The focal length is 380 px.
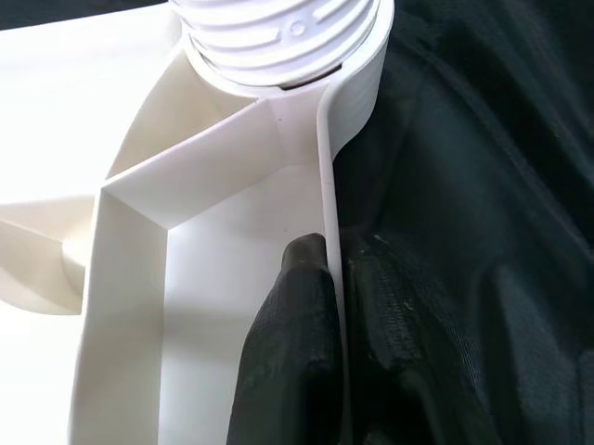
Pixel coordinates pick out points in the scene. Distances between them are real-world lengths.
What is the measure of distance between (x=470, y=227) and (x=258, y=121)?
0.230 ft

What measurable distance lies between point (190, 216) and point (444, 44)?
11.1 cm

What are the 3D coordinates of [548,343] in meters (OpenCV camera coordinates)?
(0.065, 0.032, 0.098)

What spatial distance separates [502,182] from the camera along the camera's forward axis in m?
0.118

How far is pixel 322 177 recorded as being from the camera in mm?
95

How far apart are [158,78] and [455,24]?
0.109m

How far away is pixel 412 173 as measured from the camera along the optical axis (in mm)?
122

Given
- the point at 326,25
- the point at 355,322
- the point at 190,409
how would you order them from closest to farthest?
the point at 355,322
the point at 326,25
the point at 190,409

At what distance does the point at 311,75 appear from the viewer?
0.335 ft

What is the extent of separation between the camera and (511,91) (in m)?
0.125

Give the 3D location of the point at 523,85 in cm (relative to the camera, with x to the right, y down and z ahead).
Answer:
(7.4, -4.5, 12.4)

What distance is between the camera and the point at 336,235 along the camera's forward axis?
79 mm

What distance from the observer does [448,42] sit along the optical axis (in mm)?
135

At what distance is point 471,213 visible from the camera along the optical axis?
114 millimetres

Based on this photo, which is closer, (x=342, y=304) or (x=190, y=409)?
(x=342, y=304)

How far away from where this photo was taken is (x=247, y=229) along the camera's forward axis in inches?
5.29

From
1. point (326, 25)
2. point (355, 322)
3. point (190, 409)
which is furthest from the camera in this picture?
point (190, 409)

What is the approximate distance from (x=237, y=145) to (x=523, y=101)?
9.4 centimetres

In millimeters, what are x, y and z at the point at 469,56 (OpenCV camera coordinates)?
(59, -58, 132)

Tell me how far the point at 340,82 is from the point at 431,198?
0.045 meters

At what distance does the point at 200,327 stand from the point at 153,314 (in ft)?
0.052

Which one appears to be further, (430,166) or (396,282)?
(430,166)
